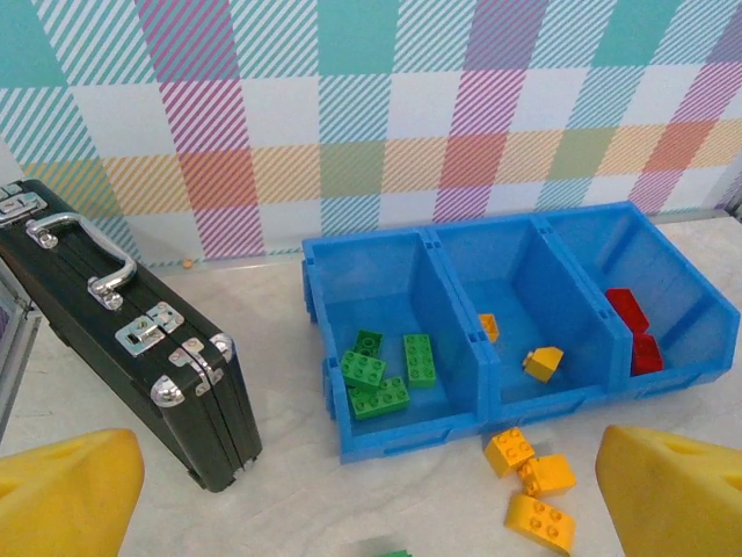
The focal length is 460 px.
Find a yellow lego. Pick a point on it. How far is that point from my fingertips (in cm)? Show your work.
Where the fingertips would meet: pixel (368, 452), depth ≈ 9.3 cm
Yellow lego: pixel (508, 449), depth ≈ 45.8 cm
Ahead = object depth − fingertip depth = 45.8 − 9.3 = 36.5 cm
Right of the fingertips ≈ 14.4 cm
Down from the fingertips ≈ 13.6 cm
Distance = √(ahead² + right² + down²) = √(36.5² + 14.4² + 13.6²) = 41.5 cm
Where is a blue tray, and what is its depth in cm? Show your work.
Position in the image: (539, 272)
Edge pixels: (503, 217), (544, 418)
Apparent span = √((544 − 503)² + (418 − 217)²) = 205 px
True span ≈ 24.7 cm
Depth = focal length × true span ÷ apparent span = 460 × 24.7 ÷ 205 = 55.4 cm
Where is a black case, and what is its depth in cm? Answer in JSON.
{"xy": [158, 353], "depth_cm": 30.6}
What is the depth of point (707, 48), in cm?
59.7
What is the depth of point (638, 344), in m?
0.570
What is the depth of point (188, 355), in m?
0.307
